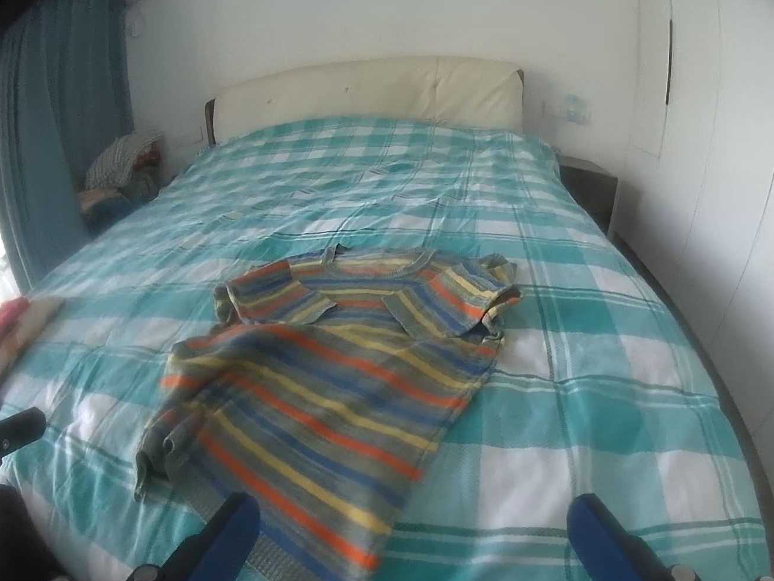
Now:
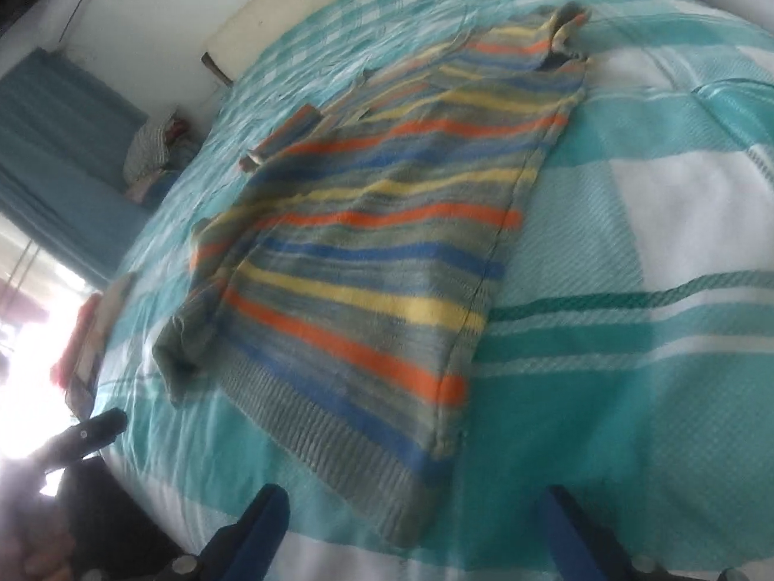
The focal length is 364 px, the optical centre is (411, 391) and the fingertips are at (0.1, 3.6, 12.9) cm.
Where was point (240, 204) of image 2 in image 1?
[224, 358]
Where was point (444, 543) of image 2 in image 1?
out of view
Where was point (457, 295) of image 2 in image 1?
[381, 514]
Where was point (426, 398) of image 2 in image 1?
[356, 562]
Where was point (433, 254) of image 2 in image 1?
[370, 486]
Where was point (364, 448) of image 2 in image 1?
[312, 580]
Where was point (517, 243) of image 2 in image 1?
[416, 488]
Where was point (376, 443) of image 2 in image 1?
[321, 579]
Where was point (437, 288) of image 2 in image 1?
[370, 507]
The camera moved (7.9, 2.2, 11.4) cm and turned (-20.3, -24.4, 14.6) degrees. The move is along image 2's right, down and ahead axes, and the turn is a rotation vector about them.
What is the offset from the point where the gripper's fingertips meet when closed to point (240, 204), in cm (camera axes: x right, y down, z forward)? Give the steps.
In image 1: (224, 358)
Lens distortion: too large to triangulate
Depth: about 24.0 cm
Right of the camera: about -13.7 cm
Down from the camera: about -15.0 cm
Offset = (right, down, depth) - fingertips = (-13.7, -15.0, 24.0) - (0.1, 3.6, 12.9) = (-13.8, -18.6, 11.1) cm
Is that point where the fingertips would close? no
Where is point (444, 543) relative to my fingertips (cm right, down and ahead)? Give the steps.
In image 1: out of view, so can't triangulate
Depth: about 12.1 cm
Right of the camera: about 1.2 cm
Down from the camera: about 5.4 cm
Offset = (right, down, depth) - fingertips = (1.2, 5.4, 12.1) - (0.1, 3.6, 12.9) = (1.1, 1.8, -0.8) cm
Is that point where the fingertips would close? maybe
